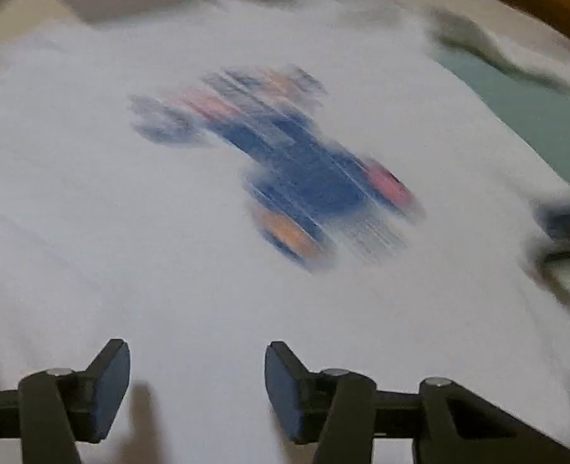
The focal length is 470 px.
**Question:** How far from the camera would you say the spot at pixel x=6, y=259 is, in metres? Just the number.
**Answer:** 0.196

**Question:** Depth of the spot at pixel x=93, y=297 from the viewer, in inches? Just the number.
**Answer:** 7.6

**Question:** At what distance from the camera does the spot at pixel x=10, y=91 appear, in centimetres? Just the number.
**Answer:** 29.1

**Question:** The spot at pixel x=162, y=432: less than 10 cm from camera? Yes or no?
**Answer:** No.

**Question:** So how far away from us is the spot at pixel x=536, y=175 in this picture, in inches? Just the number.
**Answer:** 13.0

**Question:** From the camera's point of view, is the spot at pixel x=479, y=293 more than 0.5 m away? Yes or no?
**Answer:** No.

